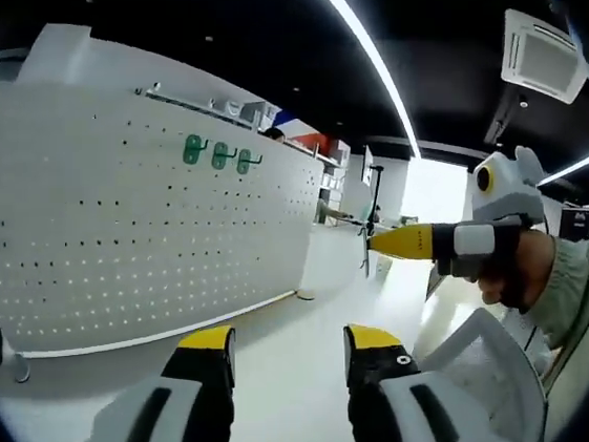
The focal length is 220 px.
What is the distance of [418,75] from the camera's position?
210.9cm

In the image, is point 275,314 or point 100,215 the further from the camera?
point 275,314

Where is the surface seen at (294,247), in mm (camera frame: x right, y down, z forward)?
(0, 66, 556)

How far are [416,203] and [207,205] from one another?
5.612 m

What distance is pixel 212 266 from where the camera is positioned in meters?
0.363

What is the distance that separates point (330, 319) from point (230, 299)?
0.239m

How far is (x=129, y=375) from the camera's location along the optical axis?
0.614 feet

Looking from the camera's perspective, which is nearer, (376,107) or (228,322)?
(228,322)

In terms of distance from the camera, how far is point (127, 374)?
18.7 centimetres

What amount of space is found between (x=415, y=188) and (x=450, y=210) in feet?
3.579

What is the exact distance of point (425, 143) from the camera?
164.91 inches

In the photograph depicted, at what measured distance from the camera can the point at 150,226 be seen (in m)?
0.259

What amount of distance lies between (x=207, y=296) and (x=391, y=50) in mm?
2874

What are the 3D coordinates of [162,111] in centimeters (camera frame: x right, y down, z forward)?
(-17.3, -14.6, 23.1)

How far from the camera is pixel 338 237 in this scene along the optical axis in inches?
64.68

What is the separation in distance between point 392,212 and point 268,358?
555.9 centimetres

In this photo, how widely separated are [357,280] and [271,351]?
517 mm

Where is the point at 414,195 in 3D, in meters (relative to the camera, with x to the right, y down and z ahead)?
(3.002, -0.637, 4.989)

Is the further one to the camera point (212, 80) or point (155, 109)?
point (212, 80)

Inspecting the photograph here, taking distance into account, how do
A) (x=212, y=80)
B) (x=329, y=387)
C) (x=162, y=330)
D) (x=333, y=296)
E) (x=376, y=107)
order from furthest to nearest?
(x=376, y=107) → (x=212, y=80) → (x=333, y=296) → (x=162, y=330) → (x=329, y=387)

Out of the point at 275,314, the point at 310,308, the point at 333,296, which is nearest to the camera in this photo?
the point at 275,314

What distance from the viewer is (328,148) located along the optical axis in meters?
5.007

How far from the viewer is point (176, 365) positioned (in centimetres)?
6.4
